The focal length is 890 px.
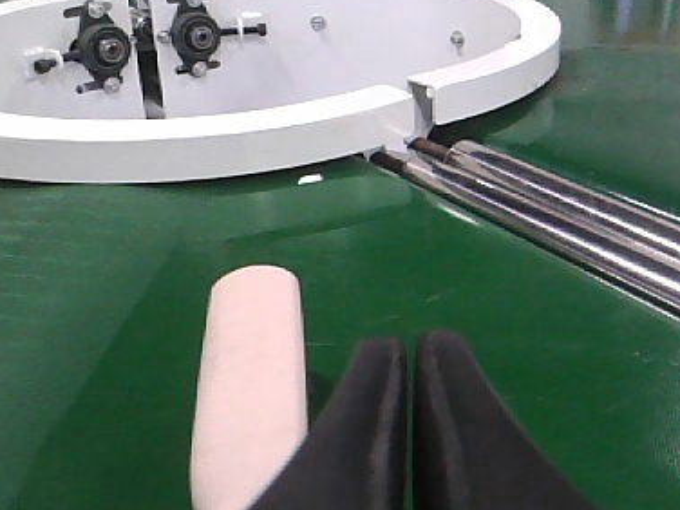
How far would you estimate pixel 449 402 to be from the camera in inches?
3.85

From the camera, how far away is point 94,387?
0.424m

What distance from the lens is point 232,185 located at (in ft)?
2.013

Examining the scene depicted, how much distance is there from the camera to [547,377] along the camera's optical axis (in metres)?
0.409

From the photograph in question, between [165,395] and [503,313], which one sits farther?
[503,313]

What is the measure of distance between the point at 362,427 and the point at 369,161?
56.2cm

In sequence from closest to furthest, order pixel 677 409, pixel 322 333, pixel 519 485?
pixel 519 485 < pixel 677 409 < pixel 322 333

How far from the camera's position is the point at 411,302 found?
473mm

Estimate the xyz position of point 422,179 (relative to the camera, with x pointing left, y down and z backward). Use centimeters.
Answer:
(-5.7, -5.2, -61.7)

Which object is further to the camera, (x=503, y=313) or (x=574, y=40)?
(x=574, y=40)

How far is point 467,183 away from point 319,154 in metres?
0.107

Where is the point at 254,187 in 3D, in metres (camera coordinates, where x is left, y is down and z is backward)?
(0.058, -0.047, -0.613)

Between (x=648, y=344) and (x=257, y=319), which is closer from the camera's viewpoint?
(x=257, y=319)

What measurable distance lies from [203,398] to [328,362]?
11.6 centimetres

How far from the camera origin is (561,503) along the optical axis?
7.8 centimetres

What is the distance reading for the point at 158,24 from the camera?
1079 mm

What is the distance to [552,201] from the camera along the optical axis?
0.575 m

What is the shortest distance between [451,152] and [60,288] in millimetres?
293

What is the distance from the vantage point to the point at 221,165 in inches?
24.09

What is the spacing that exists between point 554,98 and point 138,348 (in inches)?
18.66

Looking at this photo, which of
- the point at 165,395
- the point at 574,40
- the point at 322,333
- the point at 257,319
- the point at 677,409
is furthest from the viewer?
the point at 574,40

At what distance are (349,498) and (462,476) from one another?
0.035ft

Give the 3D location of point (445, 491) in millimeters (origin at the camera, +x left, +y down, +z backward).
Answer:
(-10, 22, -85)
